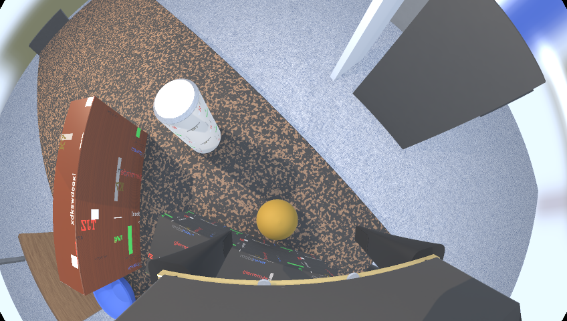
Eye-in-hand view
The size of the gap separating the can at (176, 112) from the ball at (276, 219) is 113 mm.
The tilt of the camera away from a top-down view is 13 degrees.
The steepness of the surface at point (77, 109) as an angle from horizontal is 0 degrees.
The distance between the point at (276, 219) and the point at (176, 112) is 166 mm.
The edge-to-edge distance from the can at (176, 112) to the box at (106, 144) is 86 mm.
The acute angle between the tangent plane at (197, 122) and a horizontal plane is 90 degrees.
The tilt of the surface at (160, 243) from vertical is 90 degrees.
